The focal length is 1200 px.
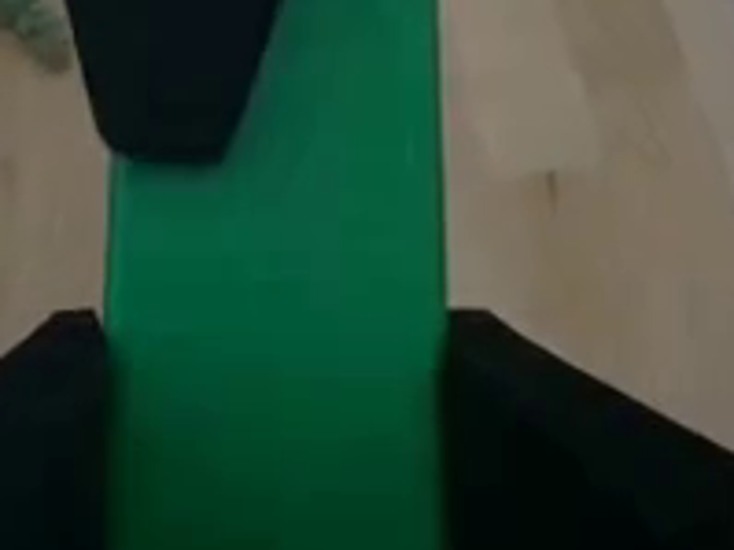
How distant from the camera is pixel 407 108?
10.6 centimetres

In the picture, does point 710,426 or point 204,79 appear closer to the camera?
point 204,79

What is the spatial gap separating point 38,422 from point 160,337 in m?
0.021

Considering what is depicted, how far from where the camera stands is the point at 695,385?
1.362 ft

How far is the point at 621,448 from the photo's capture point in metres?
0.083

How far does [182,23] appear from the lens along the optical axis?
99 millimetres

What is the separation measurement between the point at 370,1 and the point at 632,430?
0.044 metres

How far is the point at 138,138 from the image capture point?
99 mm

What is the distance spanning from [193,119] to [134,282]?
0.015 m

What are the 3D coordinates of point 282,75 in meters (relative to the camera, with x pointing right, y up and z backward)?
(-0.008, 0.018, -0.105)

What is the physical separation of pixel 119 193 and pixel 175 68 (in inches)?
0.46

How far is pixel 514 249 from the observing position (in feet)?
1.415

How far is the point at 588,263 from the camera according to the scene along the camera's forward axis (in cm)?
43.3

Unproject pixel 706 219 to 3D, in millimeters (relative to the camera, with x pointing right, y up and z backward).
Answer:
(118, 21, -448)

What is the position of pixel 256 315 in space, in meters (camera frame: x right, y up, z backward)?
(-0.010, -0.003, -0.101)

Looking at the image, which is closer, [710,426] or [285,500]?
[285,500]

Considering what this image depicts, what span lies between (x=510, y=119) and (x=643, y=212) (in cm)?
5.8

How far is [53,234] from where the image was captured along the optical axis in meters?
0.410

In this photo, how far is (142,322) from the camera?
0.099 meters

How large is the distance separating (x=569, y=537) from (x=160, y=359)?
0.116ft
